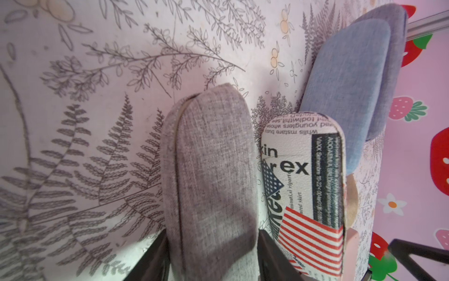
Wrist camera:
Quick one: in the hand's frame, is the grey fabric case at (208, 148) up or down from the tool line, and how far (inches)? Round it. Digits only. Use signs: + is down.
-2
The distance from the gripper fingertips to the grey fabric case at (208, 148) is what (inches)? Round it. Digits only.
2
